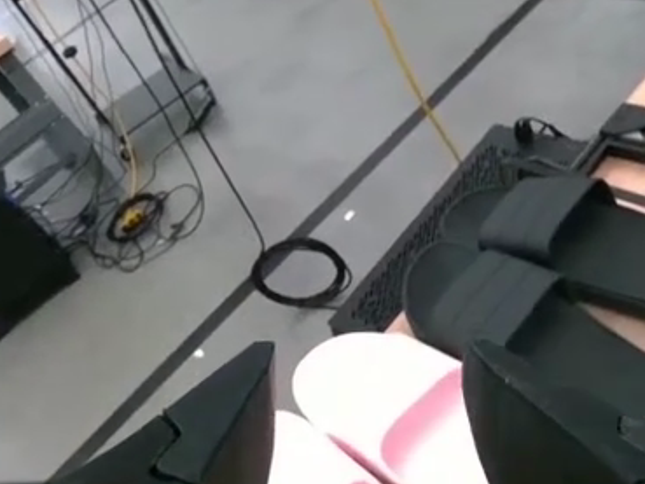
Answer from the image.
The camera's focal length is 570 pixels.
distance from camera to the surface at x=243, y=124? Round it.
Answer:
273 centimetres.
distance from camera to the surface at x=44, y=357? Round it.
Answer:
214 centimetres.
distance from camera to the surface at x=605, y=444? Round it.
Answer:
6 centimetres.
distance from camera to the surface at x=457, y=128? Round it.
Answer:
220 centimetres.
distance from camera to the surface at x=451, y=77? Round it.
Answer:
242 centimetres.
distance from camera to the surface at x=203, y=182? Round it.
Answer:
253 centimetres.
